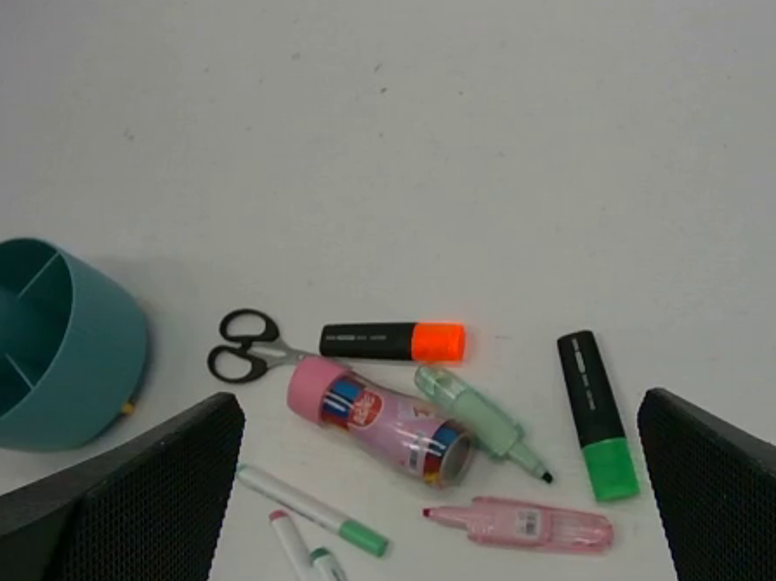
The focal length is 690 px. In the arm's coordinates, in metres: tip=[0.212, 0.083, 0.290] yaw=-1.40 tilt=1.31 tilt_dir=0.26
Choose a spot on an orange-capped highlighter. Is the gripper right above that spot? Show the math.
Orange-capped highlighter: at (394, 340)
Going straight down, the gripper lands at: (595, 526)
Gap right in the picture ≈ -0.122 m
Gap up in the picture ≈ 0.126 m
Picture right, in the arm's axes = (cos(yaw), sin(yaw)) = (cos(-1.40), sin(-1.40)) = (0.170, -0.985)
Picture up, in the arm's axes = (-sin(yaw), cos(yaw)) = (0.985, 0.170)
Move = gap right × picture right + gap up × picture up = -0.122 × (0.170, -0.985) + 0.126 × (0.985, 0.170) = (0.103, 0.142) m
New position = tip + move = (0.212, 0.083) + (0.103, 0.142) = (0.315, 0.225) m
Length of the move = √(0.103² + 0.142²) = 0.175 m
Lined up (within 0.02 m)? 0.175 ≥ 0.02, so no
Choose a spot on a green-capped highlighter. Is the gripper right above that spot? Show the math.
Green-capped highlighter: at (499, 432)
Going straight down, the gripper lands at: (595, 526)
Gap right in the picture ≈ -0.053 m
Gap up in the picture ≈ 0.058 m
Picture right, in the arm's axes = (cos(yaw), sin(yaw)) = (cos(-1.40), sin(-1.40)) = (0.170, -0.985)
Picture up, in the arm's axes = (-sin(yaw), cos(yaw)) = (0.985, 0.170)
Move = gap right × picture right + gap up × picture up = -0.053 × (0.170, -0.985) + 0.058 × (0.985, 0.170) = (0.048, 0.062) m
New position = tip + move = (0.212, 0.083) + (0.048, 0.062) = (0.260, 0.145) m
Length of the move = √(0.048² + 0.062²) = 0.078 m
Lined up (within 0.02 m)? 0.078 ≥ 0.02, so no
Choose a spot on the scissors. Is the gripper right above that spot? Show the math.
Scissors: at (271, 351)
Going straight down, the gripper lands at: (595, 526)
Gap right in the picture ≈ -0.226 m
Gap up in the picture ≈ 0.134 m
Picture right, in the arm's axes = (cos(yaw), sin(yaw)) = (cos(-1.40), sin(-1.40)) = (0.170, -0.985)
Picture up, in the arm's axes = (-sin(yaw), cos(yaw)) = (0.985, 0.170)
Move = gap right × picture right + gap up × picture up = -0.226 × (0.170, -0.985) + 0.134 × (0.985, 0.170) = (0.094, 0.245) m
New position = tip + move = (0.212, 0.083) + (0.094, 0.245) = (0.306, 0.328) m
Length of the move = √(0.094² + 0.245²) = 0.262 m
Lined up (within 0.02 m)? 0.262 ≥ 0.02, so no
